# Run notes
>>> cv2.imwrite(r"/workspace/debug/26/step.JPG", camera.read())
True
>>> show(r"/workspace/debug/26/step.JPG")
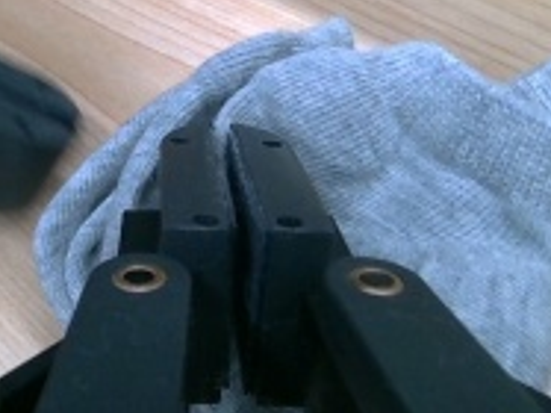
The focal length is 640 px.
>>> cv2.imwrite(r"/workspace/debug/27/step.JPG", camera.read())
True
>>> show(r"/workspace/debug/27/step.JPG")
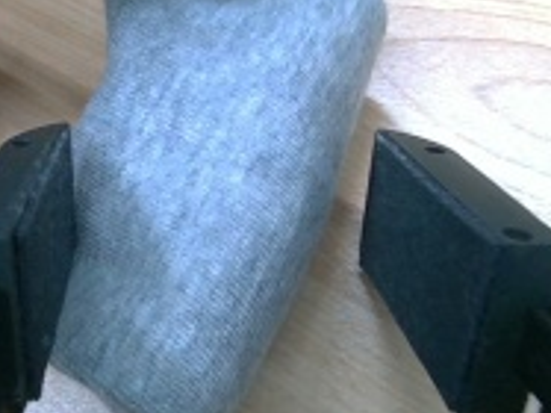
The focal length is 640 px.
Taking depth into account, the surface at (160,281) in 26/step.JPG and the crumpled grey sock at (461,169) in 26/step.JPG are 0.056 meters apart.
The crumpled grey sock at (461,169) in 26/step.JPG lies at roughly 0.104 meters from the camera.
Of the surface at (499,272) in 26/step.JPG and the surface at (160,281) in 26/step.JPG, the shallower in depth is the surface at (160,281) in 26/step.JPG.
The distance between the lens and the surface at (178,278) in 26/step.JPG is 0.068 meters.
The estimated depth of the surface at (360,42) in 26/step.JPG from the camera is 0.157 meters.
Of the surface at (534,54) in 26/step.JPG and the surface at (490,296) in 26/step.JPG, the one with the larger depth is the surface at (534,54) in 26/step.JPG.
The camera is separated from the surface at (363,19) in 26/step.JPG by 0.161 meters.
